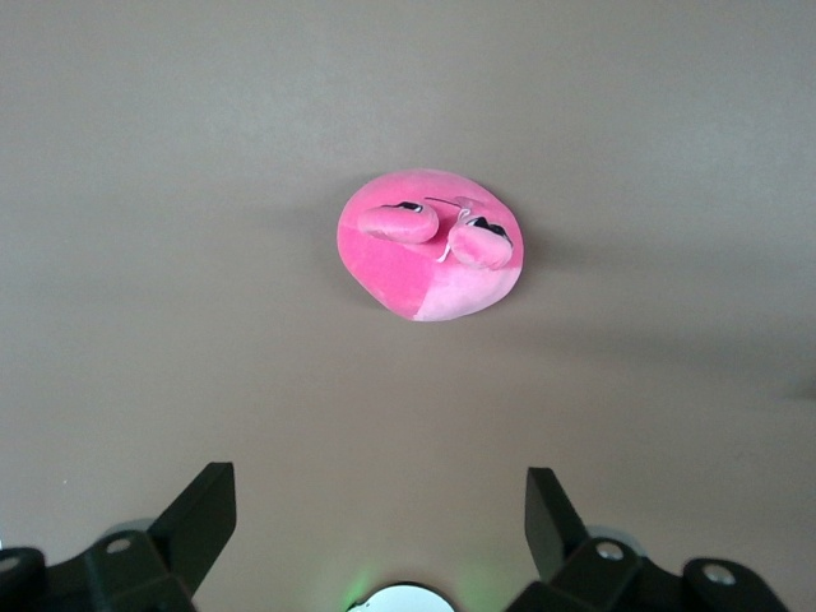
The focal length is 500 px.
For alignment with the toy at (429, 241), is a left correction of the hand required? no
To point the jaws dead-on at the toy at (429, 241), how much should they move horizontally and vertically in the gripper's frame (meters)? 0.024 to the right and 0.098 up
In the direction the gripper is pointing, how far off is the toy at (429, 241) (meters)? 0.254
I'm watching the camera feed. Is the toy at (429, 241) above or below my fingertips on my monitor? above
